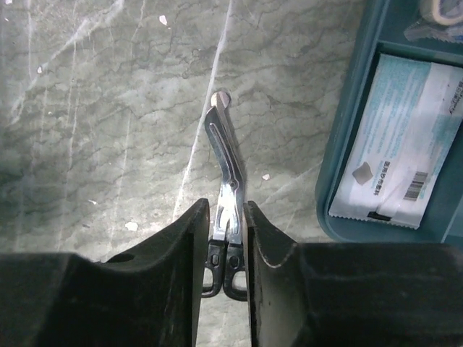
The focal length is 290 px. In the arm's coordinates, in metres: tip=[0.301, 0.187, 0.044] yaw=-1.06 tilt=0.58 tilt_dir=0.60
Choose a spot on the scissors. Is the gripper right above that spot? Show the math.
Scissors: pixel (226, 256)
Where the gripper would land: (234, 183)
Gap right in the image ~ -0.007 m
Gap up in the image ~ -0.055 m
Image right, in the arm's axes = (cos(yaw), sin(yaw)) = (cos(-1.06), sin(-1.06)) = (0.489, -0.872)
Image up, in the arm's axes = (-sin(yaw), cos(yaw)) = (0.872, 0.489)
Move = gap right * image right + gap up * image up = -0.007 * (0.489, -0.872) + (-0.055) * (0.872, 0.489) = (-0.051, -0.021) m
New position = tip + move = (0.301, 0.187) + (-0.051, -0.021) = (0.250, 0.166) m
Length of the move = sqrt((-0.051)**2 + (-0.021)**2) = 0.055 m
Lined up (within 0.02 m)? 0.055 >= 0.02, so no
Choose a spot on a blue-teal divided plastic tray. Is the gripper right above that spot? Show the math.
Blue-teal divided plastic tray: pixel (449, 225)
Where the gripper would land: (234, 183)
Gap right in the image ~ 0.124 m
Gap up in the image ~ -0.017 m
Image right, in the arm's axes = (cos(yaw), sin(yaw)) = (cos(-1.06), sin(-1.06)) = (0.489, -0.872)
Image up, in the arm's axes = (-sin(yaw), cos(yaw)) = (0.872, 0.489)
Move = gap right * image right + gap up * image up = 0.124 * (0.489, -0.872) + (-0.017) * (0.872, 0.489) = (0.046, -0.116) m
New position = tip + move = (0.301, 0.187) + (0.046, -0.116) = (0.347, 0.071) m
Length of the move = sqrt(0.046**2 + (-0.116)**2) = 0.125 m
Lined up (within 0.02 m)? 0.125 >= 0.02, so no
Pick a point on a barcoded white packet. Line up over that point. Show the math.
Barcoded white packet: pixel (412, 116)
Where the gripper would land: (234, 183)
Gap right in the image ~ 0.100 m
Gap up in the image ~ 0.044 m
Image right, in the arm's axes = (cos(yaw), sin(yaw)) = (cos(-1.06), sin(-1.06)) = (0.489, -0.872)
Image up, in the arm's axes = (-sin(yaw), cos(yaw)) = (0.872, 0.489)
Move = gap right * image right + gap up * image up = 0.100 * (0.489, -0.872) + 0.044 * (0.872, 0.489) = (0.087, -0.066) m
New position = tip + move = (0.301, 0.187) + (0.087, -0.066) = (0.388, 0.121) m
Length of the move = sqrt(0.087**2 + (-0.066)**2) = 0.109 m
Lined up already (within 0.02 m)? 0.109 >= 0.02, so no
